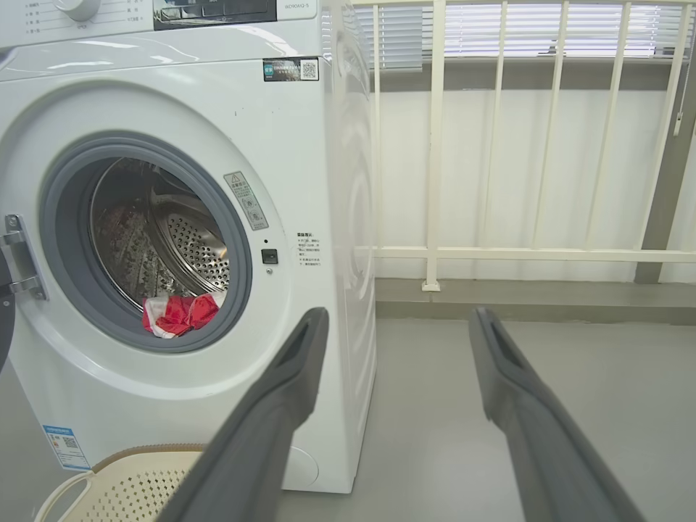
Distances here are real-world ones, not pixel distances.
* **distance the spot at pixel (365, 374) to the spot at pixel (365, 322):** 4.7 in
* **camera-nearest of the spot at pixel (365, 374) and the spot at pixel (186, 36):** the spot at pixel (186, 36)
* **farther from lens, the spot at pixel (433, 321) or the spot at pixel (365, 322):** the spot at pixel (433, 321)
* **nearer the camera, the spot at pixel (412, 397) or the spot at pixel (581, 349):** the spot at pixel (412, 397)
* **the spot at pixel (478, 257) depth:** 53.7 in
